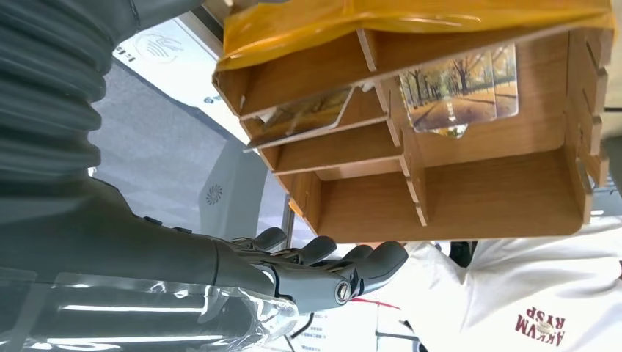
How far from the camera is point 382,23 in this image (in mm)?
153

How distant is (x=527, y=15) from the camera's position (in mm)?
134

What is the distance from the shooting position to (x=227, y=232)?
1.35m

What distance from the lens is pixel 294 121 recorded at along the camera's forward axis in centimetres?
16.8

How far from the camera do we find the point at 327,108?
0.540 feet

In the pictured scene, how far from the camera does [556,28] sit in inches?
5.11

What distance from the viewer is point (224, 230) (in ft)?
4.38

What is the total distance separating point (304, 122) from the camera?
0.522ft
